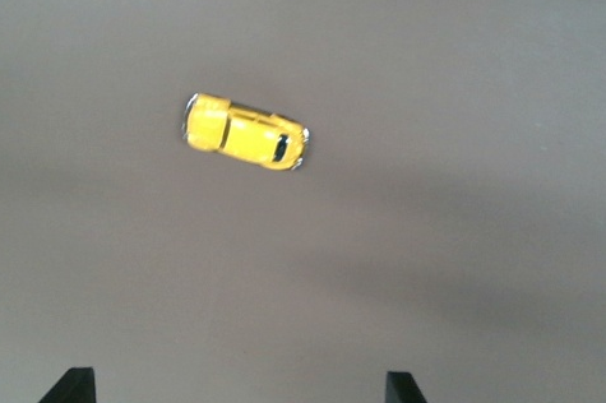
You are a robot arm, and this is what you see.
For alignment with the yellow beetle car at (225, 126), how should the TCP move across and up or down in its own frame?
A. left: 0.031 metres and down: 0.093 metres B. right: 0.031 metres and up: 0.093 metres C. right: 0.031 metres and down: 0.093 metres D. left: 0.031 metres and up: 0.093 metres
D.
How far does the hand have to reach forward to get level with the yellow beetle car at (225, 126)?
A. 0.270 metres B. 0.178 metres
A.
